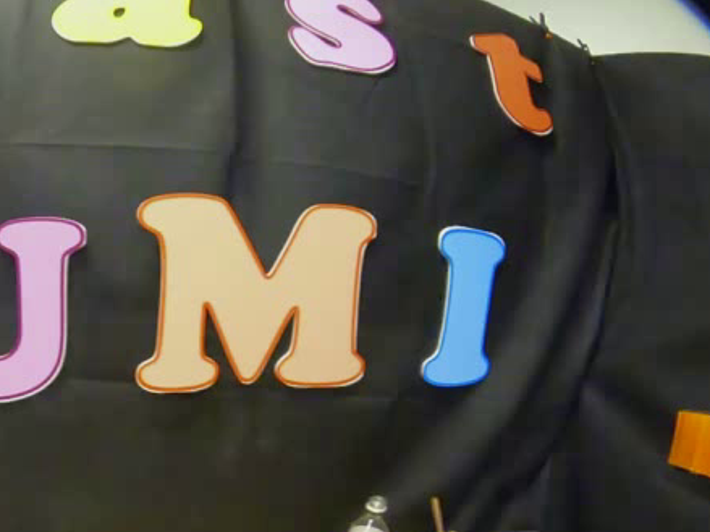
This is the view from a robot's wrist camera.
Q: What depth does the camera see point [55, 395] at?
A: Point [55, 395] lies at roughly 59 cm from the camera.
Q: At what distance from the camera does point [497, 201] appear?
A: Point [497, 201] lies at roughly 89 cm from the camera.
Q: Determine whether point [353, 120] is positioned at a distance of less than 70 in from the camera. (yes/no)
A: Yes
